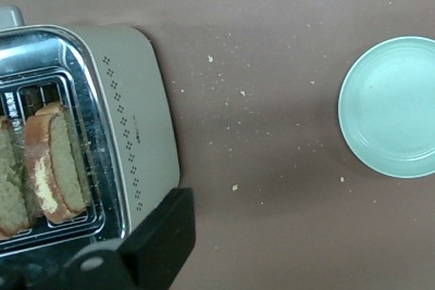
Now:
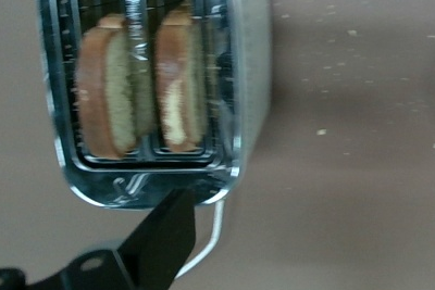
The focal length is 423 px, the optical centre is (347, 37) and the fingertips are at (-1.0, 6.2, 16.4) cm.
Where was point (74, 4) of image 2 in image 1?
out of view
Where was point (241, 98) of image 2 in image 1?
[117, 164]
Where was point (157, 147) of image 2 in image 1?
[48, 222]
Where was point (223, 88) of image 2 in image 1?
[97, 159]
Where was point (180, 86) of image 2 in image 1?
[44, 162]
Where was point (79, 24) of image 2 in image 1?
out of view
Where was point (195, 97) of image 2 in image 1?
[74, 171]
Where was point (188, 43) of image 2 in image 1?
[54, 127]
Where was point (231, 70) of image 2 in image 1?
[102, 142]
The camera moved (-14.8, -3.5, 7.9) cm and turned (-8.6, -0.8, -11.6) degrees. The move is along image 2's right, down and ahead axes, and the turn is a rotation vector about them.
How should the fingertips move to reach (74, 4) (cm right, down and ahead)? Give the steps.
Same point in image 1: out of view, so can't triangulate
Depth ≈ 32.0 cm
Right of the camera ≈ -20.9 cm
Down from the camera ≈ -2.5 cm
From the fingertips = (right, down, depth) - fingertips = (-20.9, -2.5, 32.0) - (-1.0, 6.2, 16.4) = (-19.9, -8.7, 15.6) cm
Between the fingers? no
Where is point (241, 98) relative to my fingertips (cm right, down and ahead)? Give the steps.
Same point in image 1: (117, 164)
Lens distortion: small
Corrected for the turn = (117, 164) rotated by (8.6, 0.8, 11.6) degrees = (116, 51)
Disparity in x = 116 - 241 = -125 px
Pixels from centre = 116 - 347 = -231 px
Depth = (focal length * move right - pixels from centre * move ahead) / disparity = (423 * (-14.8) - (-231) * 7.9) / (-125) = (-6260.4 - (-1824.9)) / (-125) = -4435.5 / (-125) = 35.5 cm
Right of the camera = (x - centre x) * depth / focal length = (241 - 347) * 35.5 / 423 = -8.9 cm
Down from the camera = (y - centre y) * depth / focal length = (98 - 37) * 35.5 / 423 = 5.1 cm
From the fingertips = (right, down, depth) - fingertips = (-8.9, 5.1, 35.5) - (-1.0, 6.2, 16.4) = (-7.9, -1.1, 19.1) cm
Between the fingers? no
